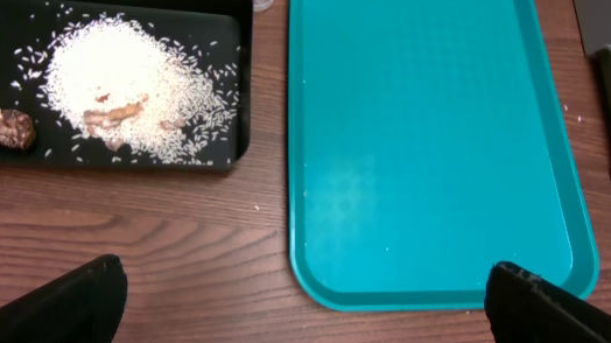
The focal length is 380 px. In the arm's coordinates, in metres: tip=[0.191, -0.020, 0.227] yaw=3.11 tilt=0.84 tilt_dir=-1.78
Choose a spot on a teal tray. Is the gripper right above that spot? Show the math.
Teal tray: pixel (435, 189)
Going straight down, the gripper lands at: (248, 284)
Gap right in the image ≈ 0.176 m
Gap up in the image ≈ 0.090 m
Image right, in the arm's axes = (cos(yaw), sin(yaw)) = (cos(3.11), sin(3.11)) = (-1.000, 0.032)
Image up, in the arm's axes = (-sin(yaw), cos(yaw)) = (-0.032, -1.000)
Move = gap right × image right + gap up × image up = 0.176 × (-1.000, 0.032) + 0.090 × (-0.032, -1.000) = (-0.179, -0.084) m
New position = tip + move = (0.191, -0.020) + (-0.179, -0.084) = (0.012, -0.104) m
Length of the move = √((-0.179)² + (-0.084)²) = 0.198 m
Lined up (within 0.02 m)? 0.198 ≥ 0.02, so no
